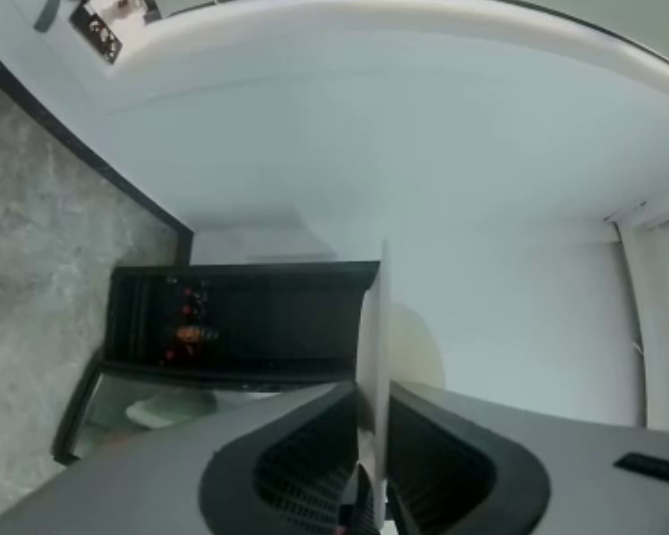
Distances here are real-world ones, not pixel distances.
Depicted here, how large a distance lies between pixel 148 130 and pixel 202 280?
49.0cm

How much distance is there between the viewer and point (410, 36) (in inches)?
15.87

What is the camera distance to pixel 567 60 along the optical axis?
1.238 ft

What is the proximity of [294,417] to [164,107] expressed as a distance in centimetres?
75.8

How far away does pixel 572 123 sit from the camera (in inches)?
21.72

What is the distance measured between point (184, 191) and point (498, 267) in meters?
1.436

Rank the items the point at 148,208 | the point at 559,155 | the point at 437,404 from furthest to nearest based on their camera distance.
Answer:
1. the point at 148,208
2. the point at 559,155
3. the point at 437,404

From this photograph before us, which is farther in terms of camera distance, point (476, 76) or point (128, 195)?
point (128, 195)

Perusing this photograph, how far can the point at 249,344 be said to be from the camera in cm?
103.2

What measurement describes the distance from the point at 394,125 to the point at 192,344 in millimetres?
962

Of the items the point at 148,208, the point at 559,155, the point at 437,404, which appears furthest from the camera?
the point at 148,208

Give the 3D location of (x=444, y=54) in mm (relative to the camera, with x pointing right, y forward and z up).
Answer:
(214, 434, 437)

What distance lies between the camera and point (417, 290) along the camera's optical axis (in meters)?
1.221

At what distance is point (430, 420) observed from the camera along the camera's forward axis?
0.246 ft

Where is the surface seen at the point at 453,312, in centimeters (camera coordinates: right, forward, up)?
(55.4, 119.4, -21.9)

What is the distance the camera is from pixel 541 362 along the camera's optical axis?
3.687 ft

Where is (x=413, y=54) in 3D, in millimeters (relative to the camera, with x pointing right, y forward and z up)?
(149, 441, 430)

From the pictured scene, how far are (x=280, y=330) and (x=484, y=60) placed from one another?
1.053 m

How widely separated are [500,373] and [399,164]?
1.085 m

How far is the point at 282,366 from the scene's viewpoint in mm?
1017

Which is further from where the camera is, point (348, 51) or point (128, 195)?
point (128, 195)

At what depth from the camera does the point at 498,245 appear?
1.240m
